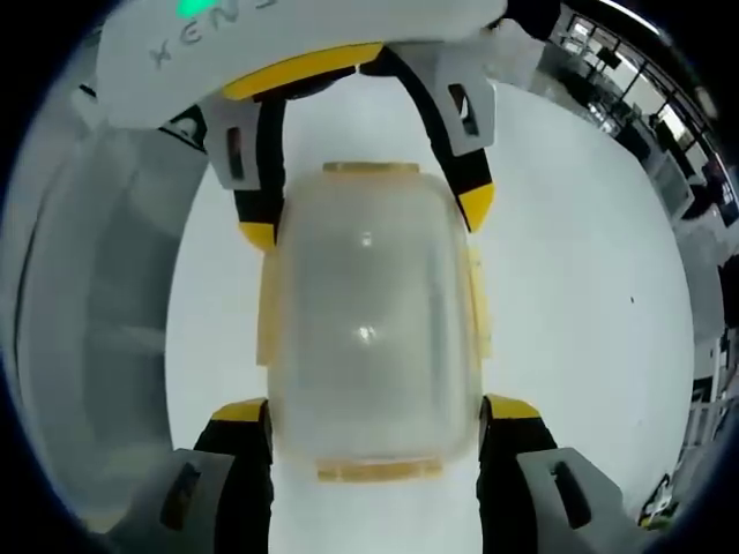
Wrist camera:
Operator: From the camera's point of view, is pixel (470, 121) or the side latches at (271, 312) farther away?
Robot: side latches at (271, 312)
Operator: From the camera's point of view, is pixel (271, 282) or pixel (278, 110) farther away?
Robot: pixel (271, 282)
Operator: From the camera's point of view, is pixel (301, 117) or pixel (245, 109) farther away?
Robot: pixel (301, 117)
Operator: From the camera's point of view, is pixel (195, 399) or pixel (171, 294) farther away?
Robot: pixel (171, 294)
